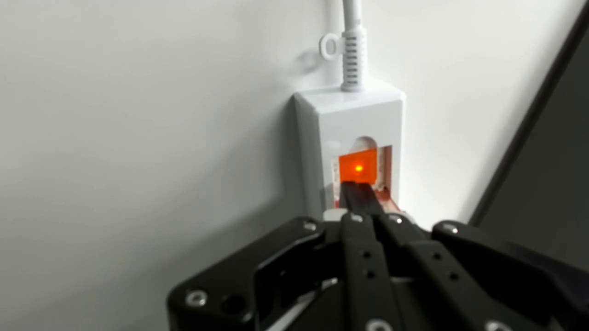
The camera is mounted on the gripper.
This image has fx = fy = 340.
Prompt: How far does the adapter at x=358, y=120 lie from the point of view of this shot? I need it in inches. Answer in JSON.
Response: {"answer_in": 7.0}

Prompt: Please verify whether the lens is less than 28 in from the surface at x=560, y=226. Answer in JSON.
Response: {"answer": true}

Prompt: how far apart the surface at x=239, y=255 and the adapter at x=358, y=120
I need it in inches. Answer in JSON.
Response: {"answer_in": 4.1}

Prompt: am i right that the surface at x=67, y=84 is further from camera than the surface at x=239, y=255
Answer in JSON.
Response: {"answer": true}

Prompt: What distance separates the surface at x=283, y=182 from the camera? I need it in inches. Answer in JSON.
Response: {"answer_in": 9.1}

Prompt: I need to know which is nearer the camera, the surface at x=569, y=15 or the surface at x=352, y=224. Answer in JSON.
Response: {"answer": "surface at x=352, y=224"}

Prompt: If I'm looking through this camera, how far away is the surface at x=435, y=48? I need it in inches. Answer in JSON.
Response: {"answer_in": 8.4}

